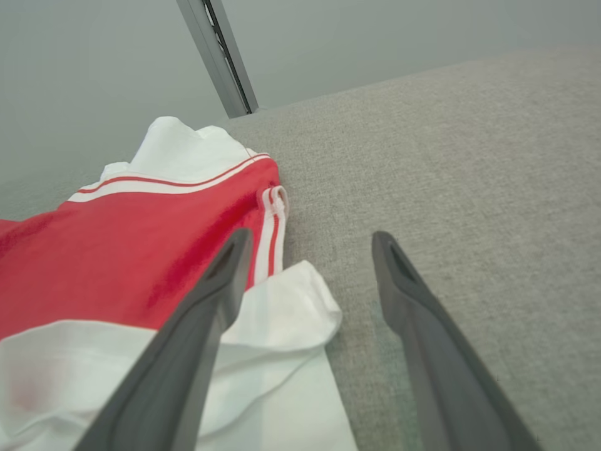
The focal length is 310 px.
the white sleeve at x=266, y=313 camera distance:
4.4in.
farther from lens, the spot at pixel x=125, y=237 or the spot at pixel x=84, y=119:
The spot at pixel x=84, y=119.
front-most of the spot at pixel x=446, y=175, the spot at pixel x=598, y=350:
The spot at pixel x=598, y=350.
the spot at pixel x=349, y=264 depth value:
5.5in.
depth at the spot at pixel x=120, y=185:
8.3in.
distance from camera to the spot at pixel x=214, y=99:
23.2in.
